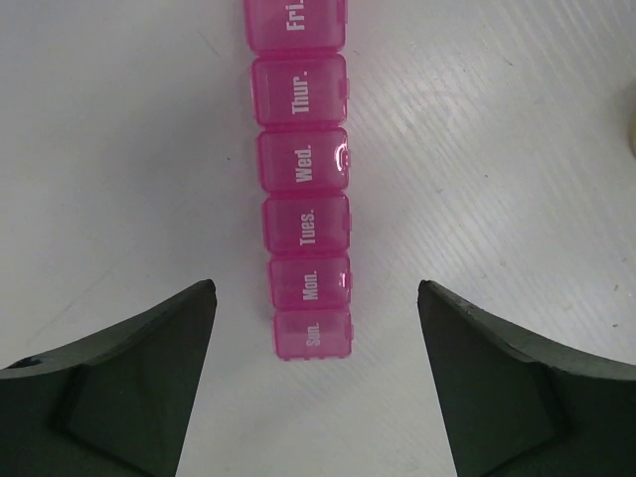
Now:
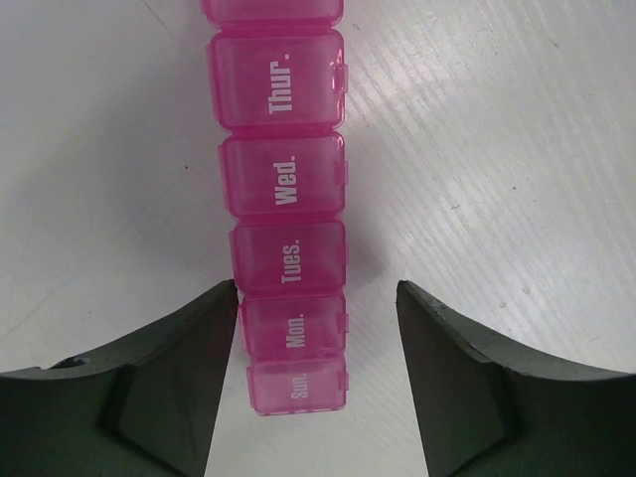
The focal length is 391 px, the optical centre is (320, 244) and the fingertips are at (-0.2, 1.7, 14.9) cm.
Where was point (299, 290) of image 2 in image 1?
[314, 251]
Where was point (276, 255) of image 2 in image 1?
[296, 222]
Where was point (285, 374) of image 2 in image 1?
[302, 323]
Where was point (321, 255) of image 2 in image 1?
[330, 224]
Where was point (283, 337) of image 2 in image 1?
[300, 290]
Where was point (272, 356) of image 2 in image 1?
[292, 307]
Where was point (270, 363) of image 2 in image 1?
[290, 313]
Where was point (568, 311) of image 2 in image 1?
[541, 282]
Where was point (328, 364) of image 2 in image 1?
[336, 315]
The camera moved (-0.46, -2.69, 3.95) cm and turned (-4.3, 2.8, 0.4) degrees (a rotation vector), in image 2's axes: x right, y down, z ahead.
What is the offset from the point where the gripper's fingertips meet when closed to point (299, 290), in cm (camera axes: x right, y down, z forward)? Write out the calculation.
In image 1: (314, 251)
Lens distortion: small
With the camera's turn undone = (314, 251) rotated by (4.3, -2.8, -0.4) degrees = (295, 222)
Disparity in y = 222 − 290 = -68 px
Pixels from centre = 222 − 244 = -22 px
Depth = (focal length × move down − pixels from centre × move ahead) / disparity = (391 × (-2.69) − (-22) × 3.95) / (-68) = (-1051.79 − (-86.9)) / (-68) = -964.89 / (-68) = 14.2 cm
Right of the camera = (x − centre x) × depth / focal length = (299 − 320) × 14.2 / 391 = -0.8 cm
Down from the camera = (y − centre y) × depth / focal length = (290 − 244) × 14.2 / 391 = 1.7 cm
Offset = (right, down, depth) − fingertips = (-0.8, 1.7, 14.2) − (-0.2, 1.7, 14.9) = (-0.6, 0.0, -0.7) cm
Between the fingers? yes
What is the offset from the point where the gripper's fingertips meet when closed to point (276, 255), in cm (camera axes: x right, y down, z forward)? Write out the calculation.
In image 1: (296, 222)
Lens distortion: small
With the camera's turn undone = (296, 222) rotated by (4.3, -2.8, -0.4) degrees = (276, 192)
Disparity in y = 192 − 255 = -63 px
Pixels from centre = 192 − 244 = -52 px
Depth = (focal length × move down − pixels from centre × move ahead) / disparity = (391 × (-2.69) − (-52) × 3.95) / (-63) = (-1051.79 − (-205.4)) / (-63) = -846.39 / (-63) = 13.4 cm
Right of the camera = (x − centre x) × depth / focal length = (276 − 320) × 13.4 / 391 = -1.5 cm
Down from the camera = (y − centre y) × depth / focal length = (255 − 244) × 13.4 / 391 = 0.4 cm
Offset = (right, down, depth) − fingertips = (-1.5, 0.4, 13.4) − (-0.2, 1.7, 14.9) = (-1.3, -1.3, -1.5) cm
Between the fingers? no
